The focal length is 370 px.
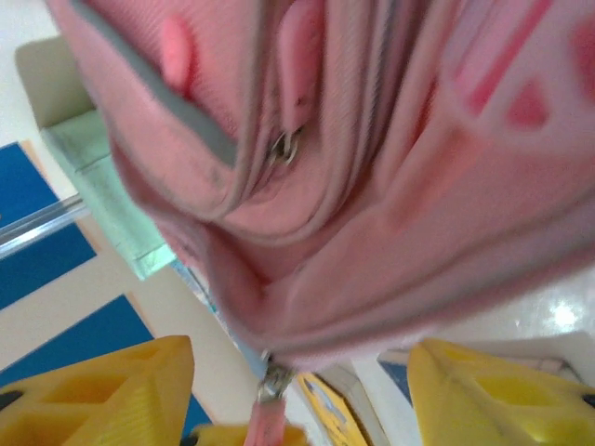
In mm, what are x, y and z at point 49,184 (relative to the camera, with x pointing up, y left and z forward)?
(79, 504, 741)

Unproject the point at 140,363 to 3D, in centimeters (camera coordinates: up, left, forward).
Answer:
(-2.9, 3.2, 7.4)

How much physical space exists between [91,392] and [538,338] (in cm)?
15.6

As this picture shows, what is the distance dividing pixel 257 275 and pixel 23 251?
2.792ft

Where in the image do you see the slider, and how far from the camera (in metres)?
[271, 381], 0.101 metres

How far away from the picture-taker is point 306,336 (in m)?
0.095

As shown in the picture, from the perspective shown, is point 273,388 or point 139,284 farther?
point 139,284

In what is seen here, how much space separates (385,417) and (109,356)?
0.307 m

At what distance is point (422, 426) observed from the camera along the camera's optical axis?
0.276 feet

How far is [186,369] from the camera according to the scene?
9.0 cm

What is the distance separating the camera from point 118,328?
0.796m

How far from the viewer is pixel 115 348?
782mm

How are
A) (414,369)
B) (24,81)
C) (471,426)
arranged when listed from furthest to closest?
1. (24,81)
2. (414,369)
3. (471,426)

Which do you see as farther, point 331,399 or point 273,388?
point 331,399

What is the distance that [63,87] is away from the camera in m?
0.560

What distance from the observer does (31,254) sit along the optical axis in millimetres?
791

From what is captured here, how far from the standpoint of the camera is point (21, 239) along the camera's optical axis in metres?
0.783

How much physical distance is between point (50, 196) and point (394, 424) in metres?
0.803
